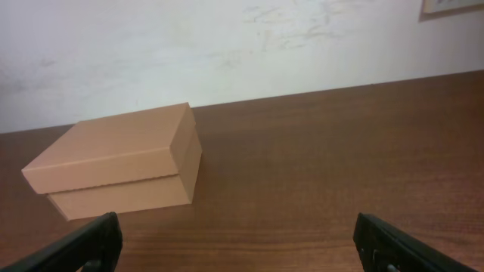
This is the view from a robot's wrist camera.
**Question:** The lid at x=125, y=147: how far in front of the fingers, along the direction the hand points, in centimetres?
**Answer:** 20.1 centimeters

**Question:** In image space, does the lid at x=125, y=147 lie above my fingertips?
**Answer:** yes

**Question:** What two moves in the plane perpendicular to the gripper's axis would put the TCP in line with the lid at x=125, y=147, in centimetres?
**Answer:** left by 14.6 centimeters, down by 7.1 centimeters

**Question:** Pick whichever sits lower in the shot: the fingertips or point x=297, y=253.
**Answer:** point x=297, y=253

